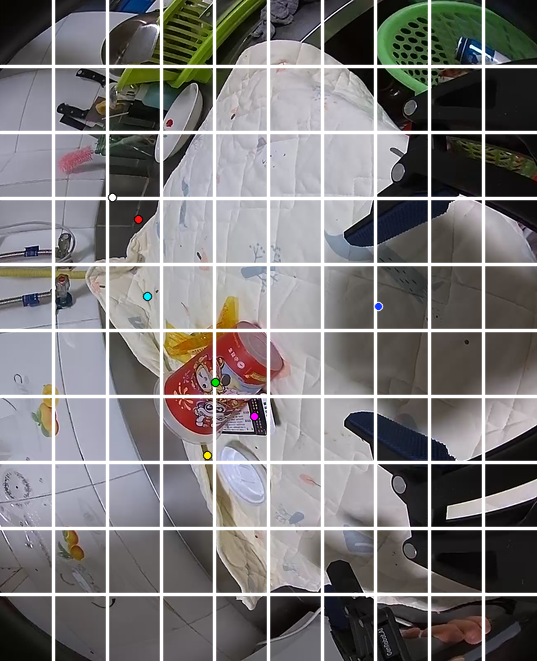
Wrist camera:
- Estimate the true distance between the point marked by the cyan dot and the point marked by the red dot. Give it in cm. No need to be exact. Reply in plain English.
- Straight line: 27 cm.
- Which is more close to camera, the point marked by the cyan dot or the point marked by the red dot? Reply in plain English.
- That would be the point marked by the cyan dot.
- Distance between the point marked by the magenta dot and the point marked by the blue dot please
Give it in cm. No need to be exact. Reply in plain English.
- Roughly 16 cm.
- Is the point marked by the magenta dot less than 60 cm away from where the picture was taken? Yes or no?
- Yes
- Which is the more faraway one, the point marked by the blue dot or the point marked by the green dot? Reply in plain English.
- My answer is the point marked by the green dot.
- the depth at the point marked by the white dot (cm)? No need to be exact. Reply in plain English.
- Around 49 cm.
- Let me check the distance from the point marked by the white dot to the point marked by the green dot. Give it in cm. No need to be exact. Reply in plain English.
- They're about 62 cm apart.
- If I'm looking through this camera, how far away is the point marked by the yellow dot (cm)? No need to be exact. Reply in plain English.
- The depth is 38 cm.
